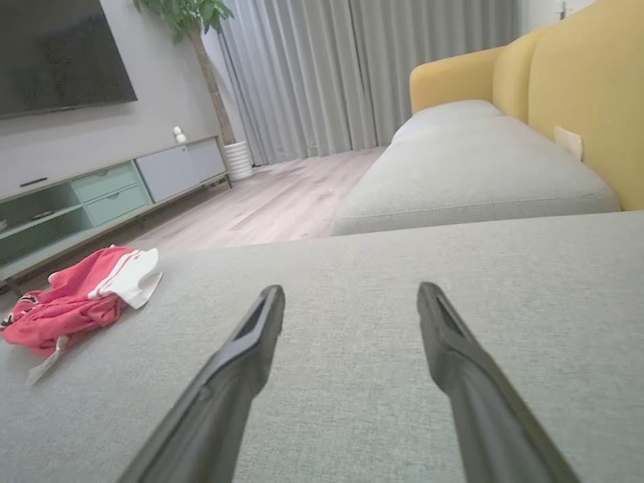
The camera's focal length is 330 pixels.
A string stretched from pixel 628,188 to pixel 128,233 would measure 9.3ft.
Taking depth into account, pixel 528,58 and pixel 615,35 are 3.0ft apart.
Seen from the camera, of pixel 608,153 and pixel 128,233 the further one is pixel 128,233.
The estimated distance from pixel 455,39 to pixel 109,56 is 9.8ft.
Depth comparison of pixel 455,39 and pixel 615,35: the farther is pixel 455,39.
